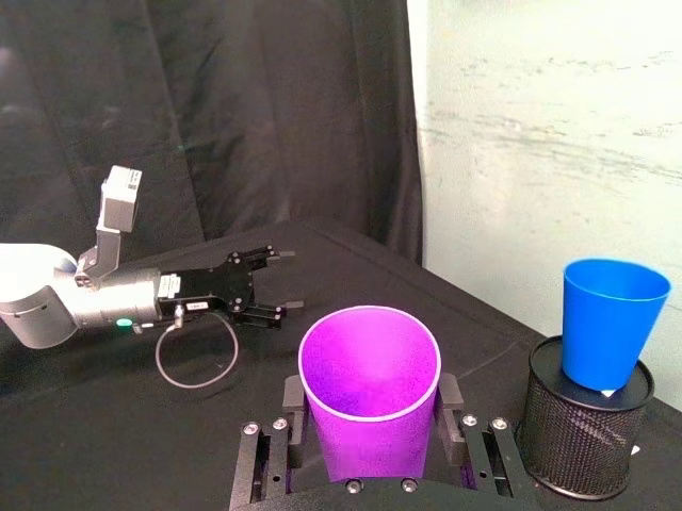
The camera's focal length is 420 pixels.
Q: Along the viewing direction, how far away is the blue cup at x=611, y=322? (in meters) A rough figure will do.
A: The blue cup at x=611, y=322 sits about 0.27 m away.
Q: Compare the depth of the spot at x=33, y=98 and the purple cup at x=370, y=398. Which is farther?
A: The spot at x=33, y=98 is deeper.
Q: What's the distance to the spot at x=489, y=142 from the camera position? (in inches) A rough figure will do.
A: Its depth is about 33 in.
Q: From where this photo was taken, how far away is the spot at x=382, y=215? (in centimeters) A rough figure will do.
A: 106 cm.
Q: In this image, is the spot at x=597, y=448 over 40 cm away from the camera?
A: no
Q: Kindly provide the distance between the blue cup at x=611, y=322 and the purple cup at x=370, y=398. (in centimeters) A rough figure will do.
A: I get 19 cm.
